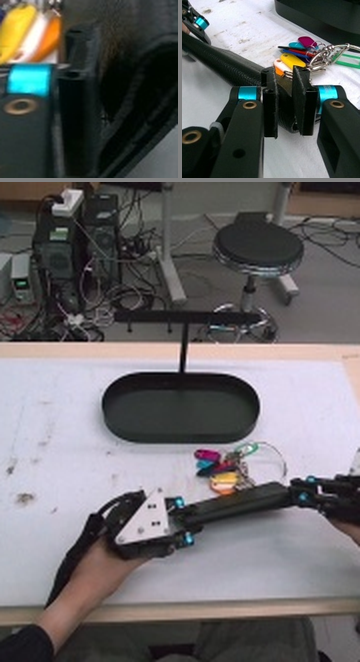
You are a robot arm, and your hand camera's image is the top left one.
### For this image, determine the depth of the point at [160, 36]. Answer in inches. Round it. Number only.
3

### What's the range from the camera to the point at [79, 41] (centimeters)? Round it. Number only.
10

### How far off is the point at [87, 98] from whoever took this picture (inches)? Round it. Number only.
3

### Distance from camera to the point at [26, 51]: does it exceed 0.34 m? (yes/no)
No.

